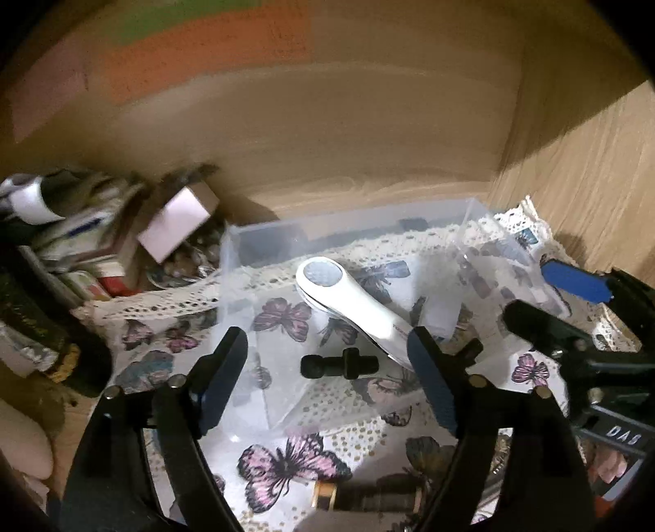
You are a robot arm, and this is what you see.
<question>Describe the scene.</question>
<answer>A clear bin holding a white handheld device and a few small items sits on a lace-edged cloth printed with butterflies. Behind it is a wood-toned panel with colored paper notes, and clutter including a pale box and a dark bottle is on the left. Black gripper parts reach in from the bottom and right.</answer>
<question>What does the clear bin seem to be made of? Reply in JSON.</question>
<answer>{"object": "clear bin", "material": "plastic"}</answer>
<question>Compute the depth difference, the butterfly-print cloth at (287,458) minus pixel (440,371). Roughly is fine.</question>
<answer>6 cm</answer>
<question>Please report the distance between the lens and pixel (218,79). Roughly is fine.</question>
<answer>17 cm</answer>
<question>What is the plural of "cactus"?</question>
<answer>Cacti or cactuses</answer>
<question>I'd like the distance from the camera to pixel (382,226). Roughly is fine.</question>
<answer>25 cm</answer>
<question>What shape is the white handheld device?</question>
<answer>It is long and slim with a wider, rounded head at one end.</answer>
